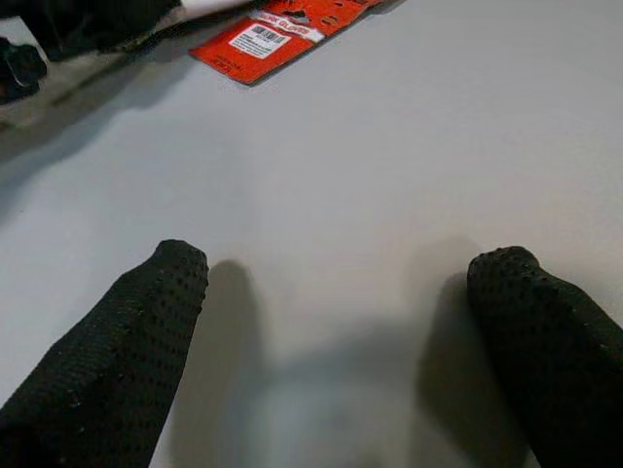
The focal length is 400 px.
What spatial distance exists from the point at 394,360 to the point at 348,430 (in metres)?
0.02

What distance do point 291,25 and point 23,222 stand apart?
138 mm

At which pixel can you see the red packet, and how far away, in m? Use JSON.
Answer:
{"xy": [276, 35], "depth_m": 0.182}

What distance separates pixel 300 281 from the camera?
0.353 ft

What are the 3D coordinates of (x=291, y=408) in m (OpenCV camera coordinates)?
(-0.004, 0.040, 0.089)

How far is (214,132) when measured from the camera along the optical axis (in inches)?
5.83

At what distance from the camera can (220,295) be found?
10.8 cm

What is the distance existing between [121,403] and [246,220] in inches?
2.61

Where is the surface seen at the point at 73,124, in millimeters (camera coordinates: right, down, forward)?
(-98, -43, 162)

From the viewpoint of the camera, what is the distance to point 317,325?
0.10 metres

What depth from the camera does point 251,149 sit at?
0.456ft

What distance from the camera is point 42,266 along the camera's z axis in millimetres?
119

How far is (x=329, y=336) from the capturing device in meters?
0.10

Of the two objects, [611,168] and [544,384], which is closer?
[544,384]

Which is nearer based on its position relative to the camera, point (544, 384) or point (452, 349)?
point (544, 384)

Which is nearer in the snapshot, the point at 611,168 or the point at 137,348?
the point at 137,348

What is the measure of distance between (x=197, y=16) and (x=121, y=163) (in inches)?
3.97

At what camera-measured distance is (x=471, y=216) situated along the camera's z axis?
0.11 metres
